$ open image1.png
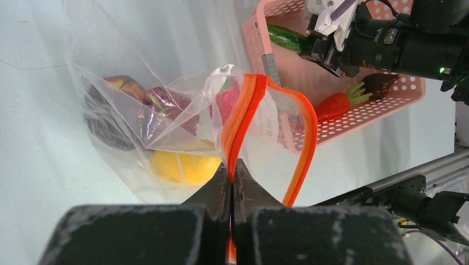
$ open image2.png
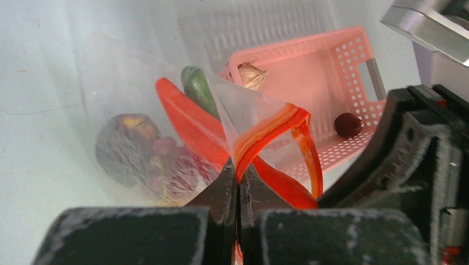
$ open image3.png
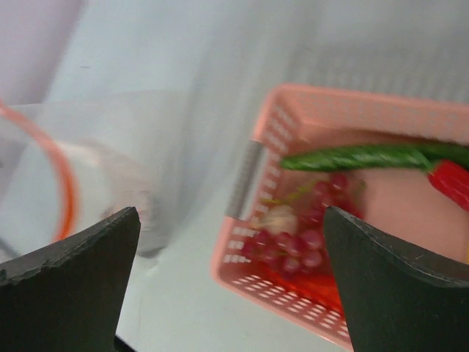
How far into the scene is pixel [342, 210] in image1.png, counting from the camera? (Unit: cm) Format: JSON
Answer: {"estimate_cm": 3.4}
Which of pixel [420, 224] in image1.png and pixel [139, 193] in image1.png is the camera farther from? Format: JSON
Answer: {"estimate": "pixel [420, 224] in image1.png"}
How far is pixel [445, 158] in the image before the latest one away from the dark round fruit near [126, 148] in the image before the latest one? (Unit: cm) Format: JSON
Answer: {"estimate_cm": 32.4}
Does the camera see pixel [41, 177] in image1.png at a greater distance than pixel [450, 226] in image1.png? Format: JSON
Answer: {"estimate": false}
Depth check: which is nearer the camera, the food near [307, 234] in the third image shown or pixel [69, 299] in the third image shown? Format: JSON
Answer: {"estimate": "pixel [69, 299] in the third image shown"}
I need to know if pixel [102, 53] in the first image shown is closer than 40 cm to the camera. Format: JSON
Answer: {"estimate": true}
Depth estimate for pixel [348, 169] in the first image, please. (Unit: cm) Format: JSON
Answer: {"estimate_cm": 48.8}
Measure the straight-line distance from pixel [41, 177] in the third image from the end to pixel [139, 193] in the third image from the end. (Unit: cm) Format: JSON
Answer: {"estimate_cm": 11.8}
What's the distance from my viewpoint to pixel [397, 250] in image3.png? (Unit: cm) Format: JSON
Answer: {"estimate_cm": 9.1}
